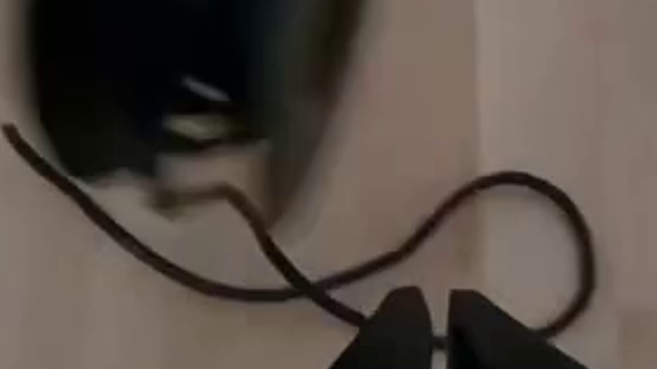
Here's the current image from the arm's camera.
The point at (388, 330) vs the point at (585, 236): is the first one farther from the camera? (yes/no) No.
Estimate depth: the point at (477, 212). Around 26.1 centimetres.
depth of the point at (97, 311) Around 25.1 centimetres.
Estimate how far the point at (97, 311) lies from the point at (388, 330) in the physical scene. Around 18.4 centimetres.
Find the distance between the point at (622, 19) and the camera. Around 28.9 centimetres.
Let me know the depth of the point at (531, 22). Around 29.0 centimetres.
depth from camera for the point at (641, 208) Around 26.0 centimetres.
